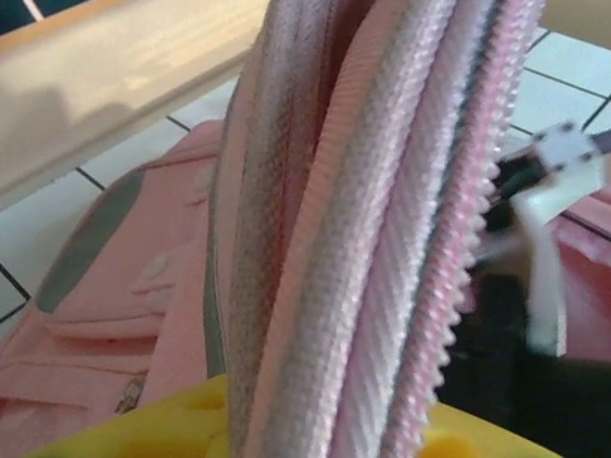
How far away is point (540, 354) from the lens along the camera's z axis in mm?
168

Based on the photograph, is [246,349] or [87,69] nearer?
[246,349]

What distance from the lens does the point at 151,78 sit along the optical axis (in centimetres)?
55.8

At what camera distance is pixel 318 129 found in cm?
7.5

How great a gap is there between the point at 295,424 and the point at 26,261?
0.42 metres

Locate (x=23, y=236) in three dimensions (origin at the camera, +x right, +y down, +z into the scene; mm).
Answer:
(-215, 6, 438)

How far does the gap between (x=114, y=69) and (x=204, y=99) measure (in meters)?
0.09

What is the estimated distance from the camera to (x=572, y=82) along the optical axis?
1.933 feet

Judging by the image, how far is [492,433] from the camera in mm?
74

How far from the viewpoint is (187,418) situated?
75mm

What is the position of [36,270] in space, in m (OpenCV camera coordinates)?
(-0.193, 0.030, 0.415)

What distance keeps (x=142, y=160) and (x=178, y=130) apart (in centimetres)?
5.0

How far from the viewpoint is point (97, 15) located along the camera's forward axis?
483 mm

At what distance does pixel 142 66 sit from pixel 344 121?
529mm

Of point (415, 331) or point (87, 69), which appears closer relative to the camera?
point (415, 331)

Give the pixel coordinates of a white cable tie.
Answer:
(543, 243)

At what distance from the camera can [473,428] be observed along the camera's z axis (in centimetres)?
7.4
